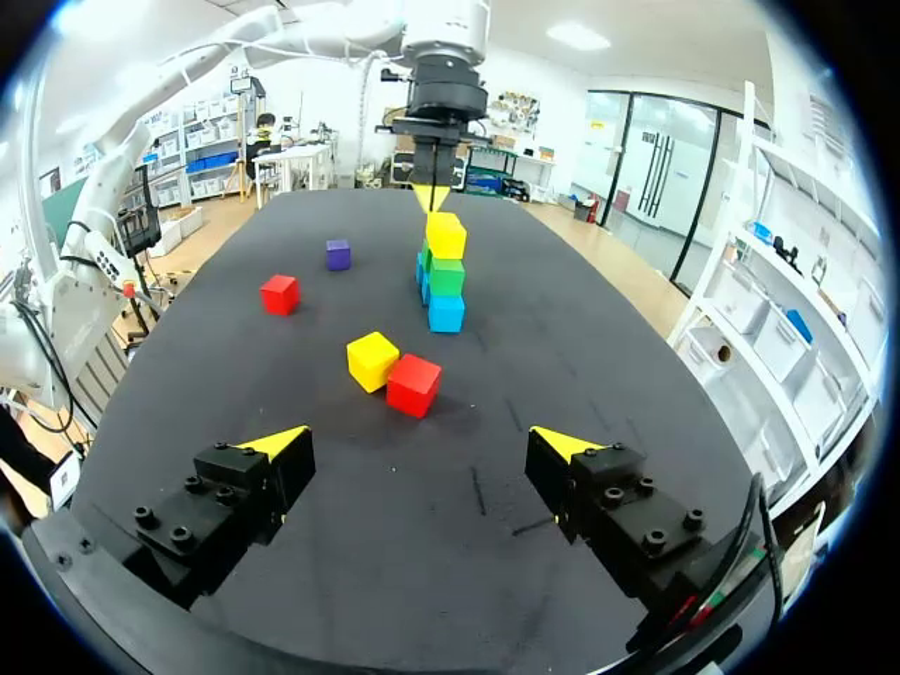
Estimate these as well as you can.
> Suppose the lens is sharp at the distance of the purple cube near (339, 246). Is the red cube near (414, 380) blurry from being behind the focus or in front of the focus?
In front of the focus.
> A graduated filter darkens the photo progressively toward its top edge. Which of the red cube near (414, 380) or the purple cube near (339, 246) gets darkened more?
The purple cube.
